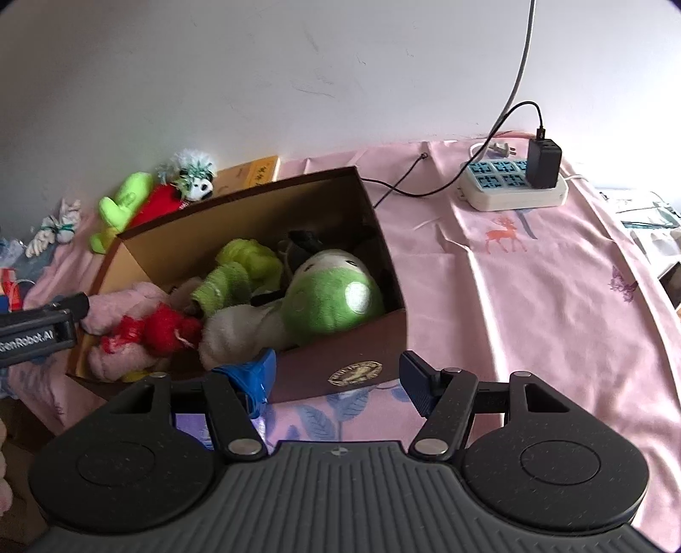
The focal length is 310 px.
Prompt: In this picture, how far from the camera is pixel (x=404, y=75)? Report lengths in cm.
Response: 46.5

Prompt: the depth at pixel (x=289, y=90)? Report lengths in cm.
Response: 48.3

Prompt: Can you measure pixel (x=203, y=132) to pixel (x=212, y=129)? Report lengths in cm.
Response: 2.0

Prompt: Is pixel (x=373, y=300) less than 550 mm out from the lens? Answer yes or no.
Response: Yes.

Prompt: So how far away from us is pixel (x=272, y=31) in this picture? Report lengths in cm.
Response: 39.5

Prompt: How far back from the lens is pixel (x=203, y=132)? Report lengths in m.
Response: 0.527

